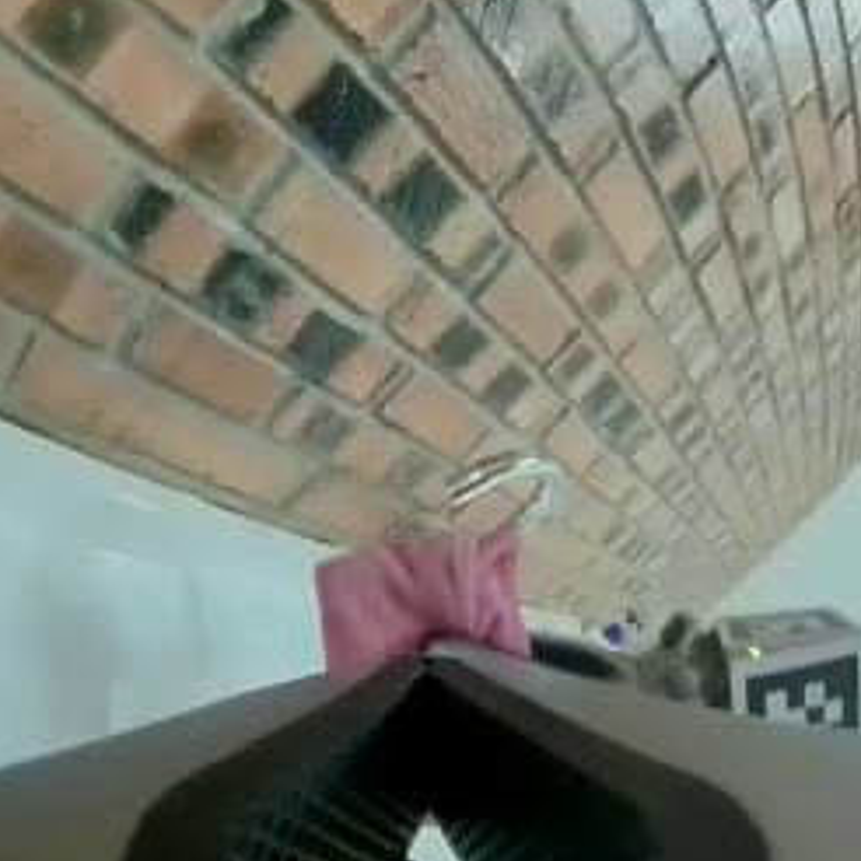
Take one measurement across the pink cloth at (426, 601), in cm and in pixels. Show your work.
Real size ≈ 9.6 cm
Endpoints: (319, 612), (517, 592)
Apparent size = √((517 - 319)² + (612 - 592)²) = 199 px
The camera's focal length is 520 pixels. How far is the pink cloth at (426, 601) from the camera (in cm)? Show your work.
Depth = focal length · real size / apparent size = 520 · 9.6 / 199 = 25.1 cm
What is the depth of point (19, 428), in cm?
30.6
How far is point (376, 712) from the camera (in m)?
0.084
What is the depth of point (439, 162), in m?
0.335
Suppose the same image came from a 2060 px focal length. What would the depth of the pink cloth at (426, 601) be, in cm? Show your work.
Depth = focal length · real size / apparent size = 2060 · 9.6 / 199 = 99.4 cm
